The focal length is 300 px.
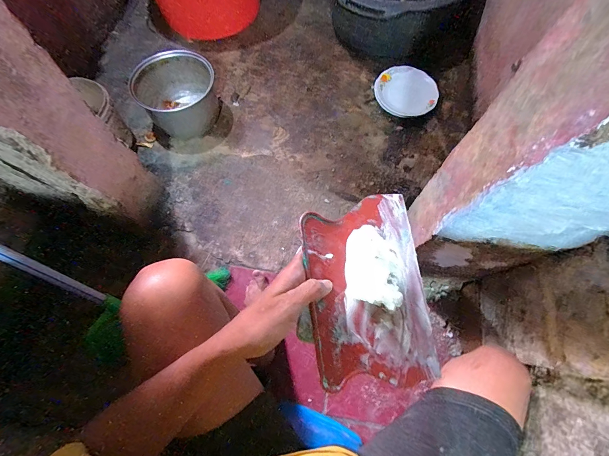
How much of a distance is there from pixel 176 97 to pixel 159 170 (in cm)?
29.1

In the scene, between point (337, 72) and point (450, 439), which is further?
point (337, 72)

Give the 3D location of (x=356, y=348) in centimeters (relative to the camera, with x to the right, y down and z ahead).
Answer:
(5.3, 12.5, 31.0)

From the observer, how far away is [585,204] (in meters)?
0.323

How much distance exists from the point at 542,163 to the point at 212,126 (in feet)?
3.045

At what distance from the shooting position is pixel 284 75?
110.7 centimetres

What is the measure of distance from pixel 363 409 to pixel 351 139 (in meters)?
0.784

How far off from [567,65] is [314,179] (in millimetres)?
688

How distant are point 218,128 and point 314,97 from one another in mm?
355

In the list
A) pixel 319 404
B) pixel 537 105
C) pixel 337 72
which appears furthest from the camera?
pixel 337 72

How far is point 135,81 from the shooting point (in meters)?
0.905

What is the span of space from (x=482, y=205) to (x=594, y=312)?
215mm

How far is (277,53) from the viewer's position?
115.6 centimetres

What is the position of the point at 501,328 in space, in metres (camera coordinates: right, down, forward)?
(0.394, 0.201, 0.599)

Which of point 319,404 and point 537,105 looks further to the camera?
point 319,404

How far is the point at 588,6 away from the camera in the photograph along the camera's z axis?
0.250 m

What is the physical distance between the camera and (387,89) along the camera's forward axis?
1.045 metres

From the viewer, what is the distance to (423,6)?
1.025 meters

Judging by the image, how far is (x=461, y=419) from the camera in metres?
0.471

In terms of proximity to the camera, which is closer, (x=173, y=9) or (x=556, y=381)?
(x=556, y=381)

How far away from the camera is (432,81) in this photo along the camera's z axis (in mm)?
1021

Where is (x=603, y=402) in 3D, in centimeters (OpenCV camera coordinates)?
(42.1, 24.6, 42.2)

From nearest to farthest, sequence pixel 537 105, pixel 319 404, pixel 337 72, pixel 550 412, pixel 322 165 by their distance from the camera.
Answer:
pixel 537 105 < pixel 550 412 < pixel 319 404 < pixel 322 165 < pixel 337 72
